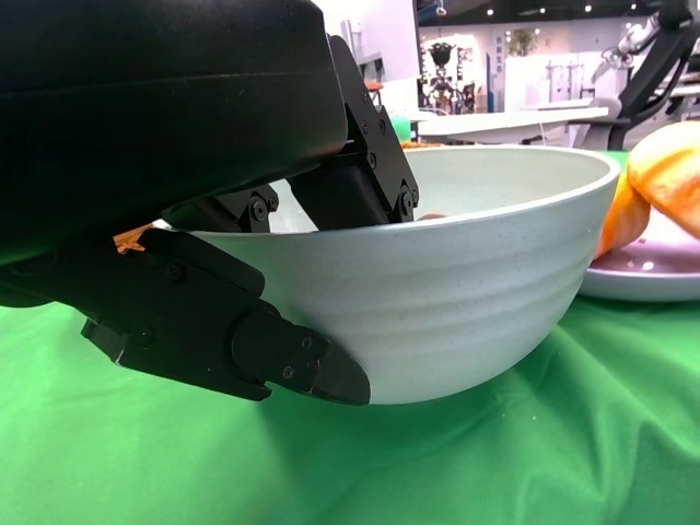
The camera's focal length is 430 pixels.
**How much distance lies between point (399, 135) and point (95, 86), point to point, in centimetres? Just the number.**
98.7

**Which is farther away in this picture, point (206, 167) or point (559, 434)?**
point (559, 434)

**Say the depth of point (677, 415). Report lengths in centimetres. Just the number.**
16.9

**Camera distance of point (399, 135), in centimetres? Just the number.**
100.2

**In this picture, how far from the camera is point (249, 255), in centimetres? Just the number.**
13.7

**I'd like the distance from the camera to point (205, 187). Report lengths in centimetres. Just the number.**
7.8

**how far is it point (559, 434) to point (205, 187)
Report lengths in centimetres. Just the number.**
15.9

